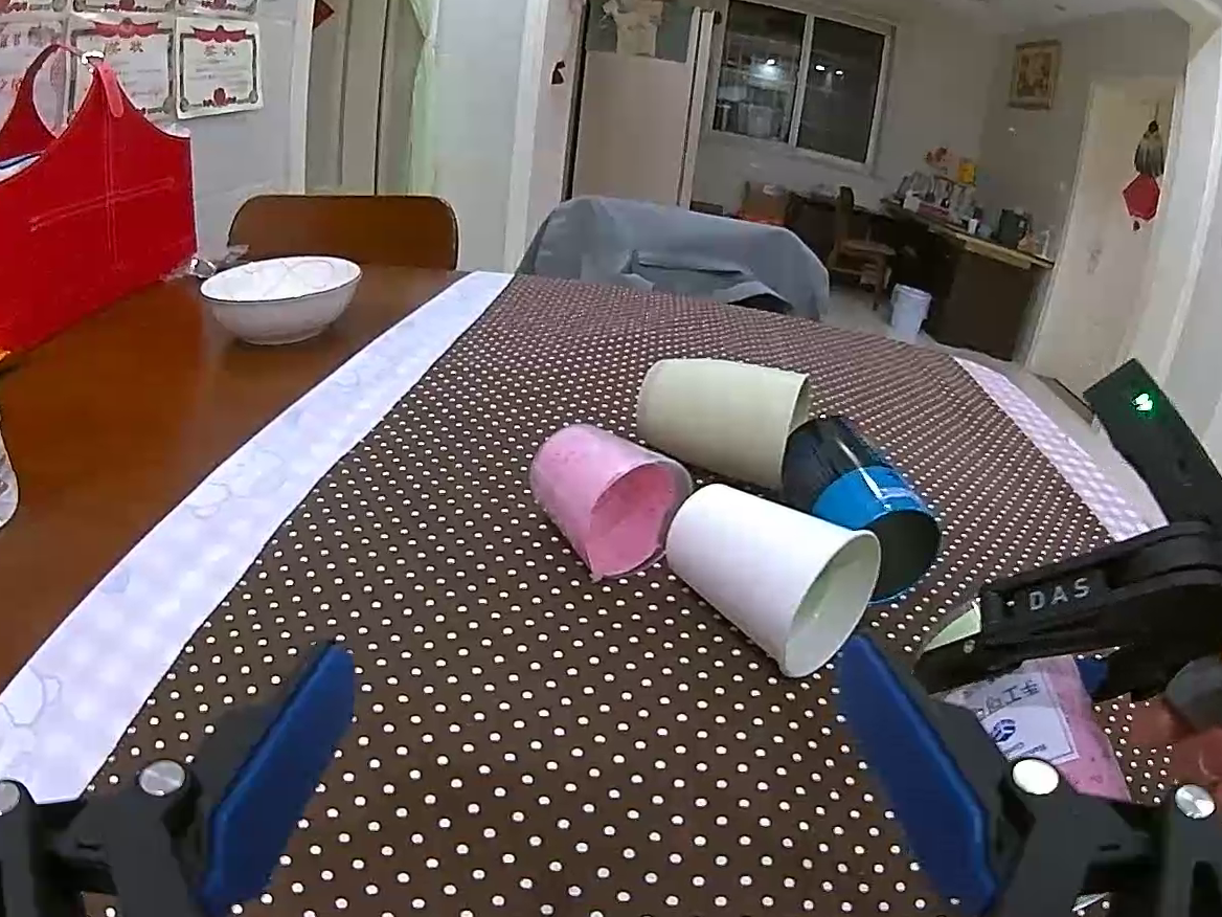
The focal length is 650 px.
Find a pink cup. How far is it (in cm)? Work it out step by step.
Pixel: (615, 495)
Endpoints: (574, 547), (629, 440)
Size in the image = sqrt((629 - 574)^2 + (547 - 440)^2) = 120 px
Actual size ≈ 6.1 cm
Distance = focal length * actual size / size in the image = 650 * 6.1 / 120 = 33.0 cm
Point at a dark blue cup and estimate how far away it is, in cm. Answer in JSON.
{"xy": [836, 476], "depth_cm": 33.9}
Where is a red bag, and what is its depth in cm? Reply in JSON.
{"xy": [97, 217], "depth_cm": 58.0}
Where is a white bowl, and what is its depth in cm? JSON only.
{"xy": [272, 302], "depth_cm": 51.7}
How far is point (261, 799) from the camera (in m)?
0.07
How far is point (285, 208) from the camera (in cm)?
95.6
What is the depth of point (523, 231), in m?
2.39
